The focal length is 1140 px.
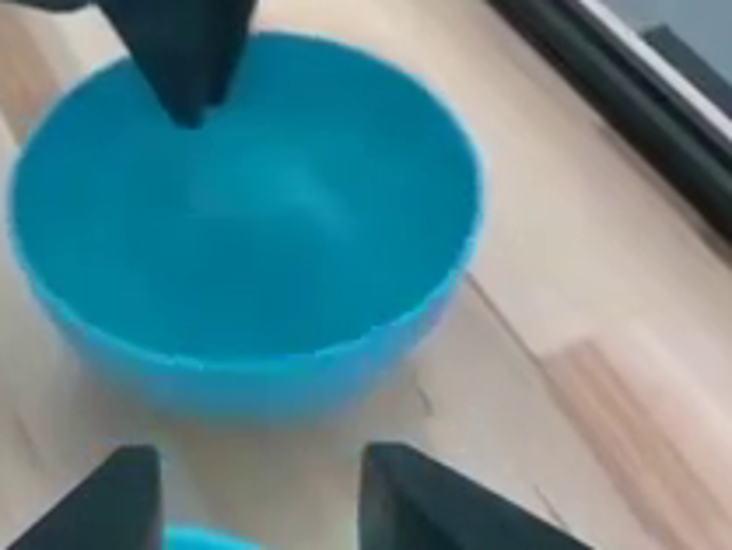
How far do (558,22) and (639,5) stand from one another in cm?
154.8

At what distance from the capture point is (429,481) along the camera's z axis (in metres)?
0.098

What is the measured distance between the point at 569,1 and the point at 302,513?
276 mm

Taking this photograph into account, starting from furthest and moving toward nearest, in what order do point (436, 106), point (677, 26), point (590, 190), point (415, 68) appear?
1. point (677, 26)
2. point (415, 68)
3. point (590, 190)
4. point (436, 106)

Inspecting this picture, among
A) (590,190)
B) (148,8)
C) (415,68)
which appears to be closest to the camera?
(148,8)

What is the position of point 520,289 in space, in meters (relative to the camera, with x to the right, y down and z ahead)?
(0.055, 0.005, 0.444)

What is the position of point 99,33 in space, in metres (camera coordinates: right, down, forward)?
(-0.123, -0.112, 0.515)

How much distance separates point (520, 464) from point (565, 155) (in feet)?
0.486

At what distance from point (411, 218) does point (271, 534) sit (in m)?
0.116

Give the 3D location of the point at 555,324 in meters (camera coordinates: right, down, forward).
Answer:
(0.067, 0.018, 0.436)

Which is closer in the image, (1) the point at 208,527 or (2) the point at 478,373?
(1) the point at 208,527

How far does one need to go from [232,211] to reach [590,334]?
5.40 inches

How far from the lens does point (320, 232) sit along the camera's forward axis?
0.421 meters

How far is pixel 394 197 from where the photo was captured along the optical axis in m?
0.402

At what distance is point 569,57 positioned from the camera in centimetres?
51.8

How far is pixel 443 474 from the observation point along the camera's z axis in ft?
0.327

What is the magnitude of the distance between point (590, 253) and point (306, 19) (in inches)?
6.80

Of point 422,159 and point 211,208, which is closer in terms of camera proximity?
point 422,159

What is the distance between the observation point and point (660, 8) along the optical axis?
6.537 ft

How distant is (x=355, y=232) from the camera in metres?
0.414

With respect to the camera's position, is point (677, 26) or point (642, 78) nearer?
point (642, 78)

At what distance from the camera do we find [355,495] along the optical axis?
1.255ft

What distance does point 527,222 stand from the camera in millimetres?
465
